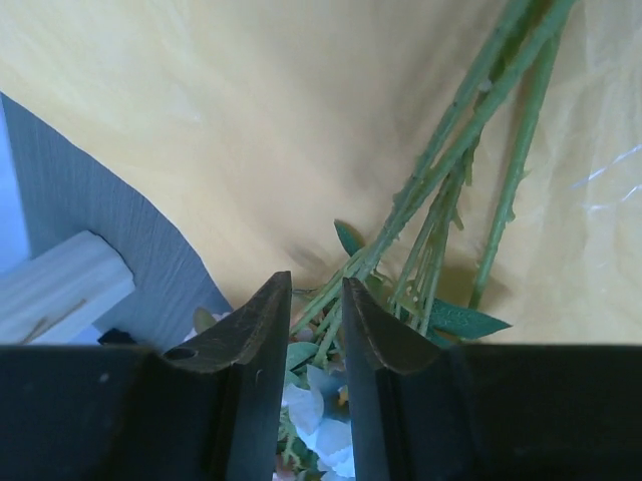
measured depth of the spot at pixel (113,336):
56.3 centimetres
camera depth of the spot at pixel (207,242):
28.6 centimetres
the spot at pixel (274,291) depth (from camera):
12.6 centimetres
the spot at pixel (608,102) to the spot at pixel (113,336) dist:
61.8 centimetres
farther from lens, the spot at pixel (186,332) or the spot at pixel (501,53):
the spot at pixel (186,332)
